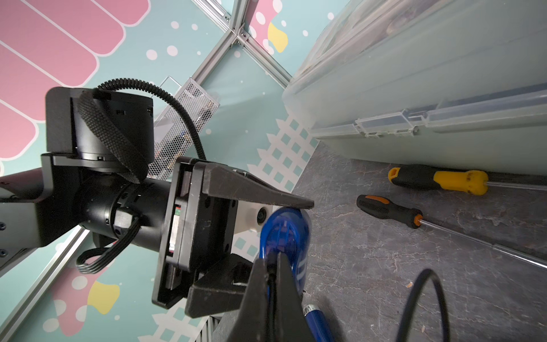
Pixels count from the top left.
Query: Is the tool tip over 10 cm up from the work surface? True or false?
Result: true
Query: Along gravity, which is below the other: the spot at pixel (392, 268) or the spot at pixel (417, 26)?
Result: the spot at pixel (392, 268)
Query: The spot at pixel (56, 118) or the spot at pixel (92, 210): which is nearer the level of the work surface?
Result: the spot at pixel (92, 210)
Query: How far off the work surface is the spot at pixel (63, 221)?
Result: ~33.4 cm
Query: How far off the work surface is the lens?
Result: ~27.0 cm
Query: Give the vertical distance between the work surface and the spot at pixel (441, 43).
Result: ~17.7 cm
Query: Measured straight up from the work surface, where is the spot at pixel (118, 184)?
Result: ~31.7 cm
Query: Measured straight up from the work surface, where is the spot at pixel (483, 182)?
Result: ~1.5 cm
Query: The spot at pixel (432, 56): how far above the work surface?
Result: ~17.0 cm
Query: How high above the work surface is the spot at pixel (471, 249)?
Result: ~0.0 cm
